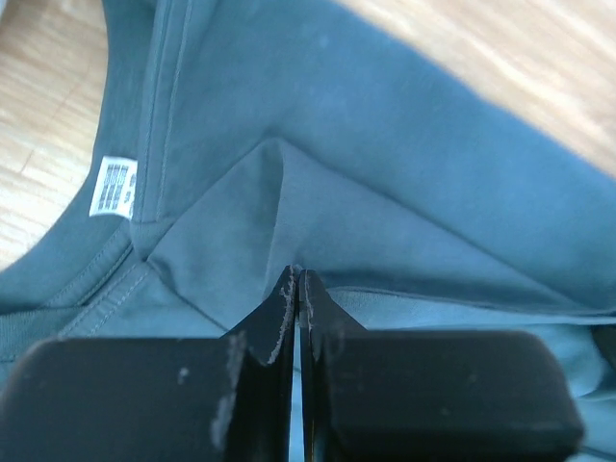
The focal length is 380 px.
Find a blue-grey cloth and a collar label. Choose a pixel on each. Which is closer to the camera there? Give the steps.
Blue-grey cloth: at (385, 164), depth ≈ 17.8 cm
Collar label: at (114, 186), depth ≈ 15.4 cm
Depths: 15.4 < 17.8
Answer: collar label
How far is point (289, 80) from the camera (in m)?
0.161
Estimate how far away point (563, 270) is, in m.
0.203
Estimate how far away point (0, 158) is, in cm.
15.6
